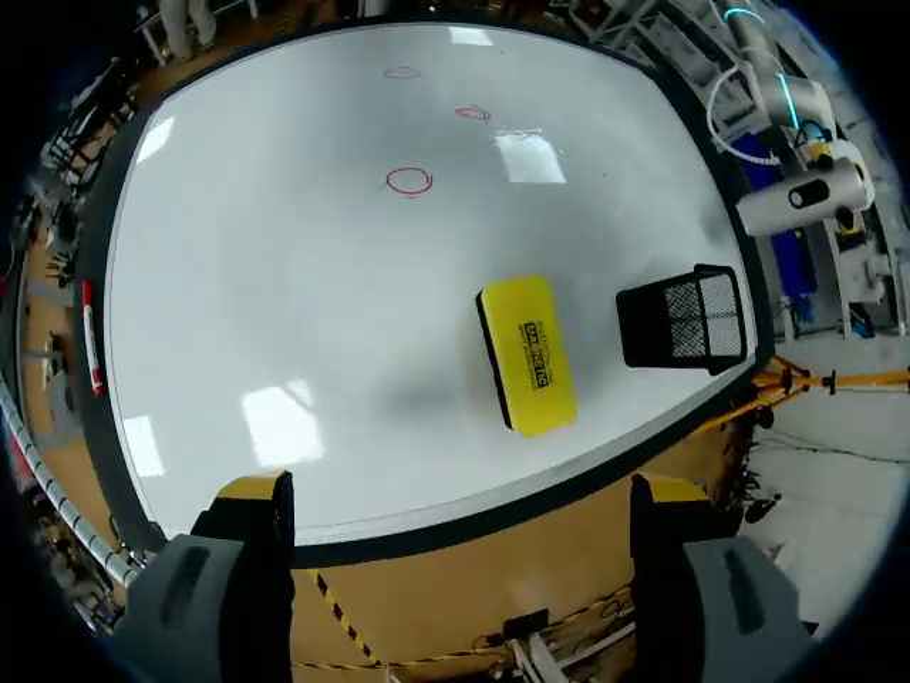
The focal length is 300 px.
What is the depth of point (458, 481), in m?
0.213
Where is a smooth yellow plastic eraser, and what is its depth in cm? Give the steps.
Location: (519, 323)
Endpoints: (510, 279), (546, 431)
Size in the image = sqrt((546 - 510)^2 + (431 - 279)^2) = 156 px
True size ≈ 11.0 cm
Depth = focal length * true size / size in the image = 300 * 11.0 / 156 = 21.2 cm
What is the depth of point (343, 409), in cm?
19.8
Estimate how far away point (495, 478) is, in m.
0.220
